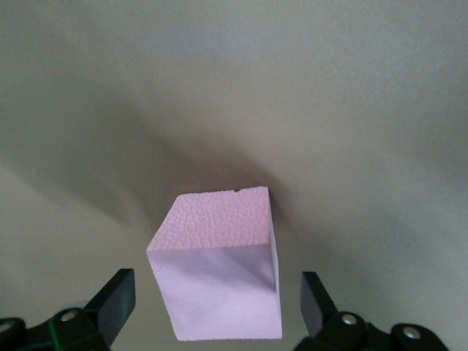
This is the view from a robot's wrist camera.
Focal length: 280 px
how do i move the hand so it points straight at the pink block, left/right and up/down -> left: 0.0 centimeters and up: 3.4 centimeters
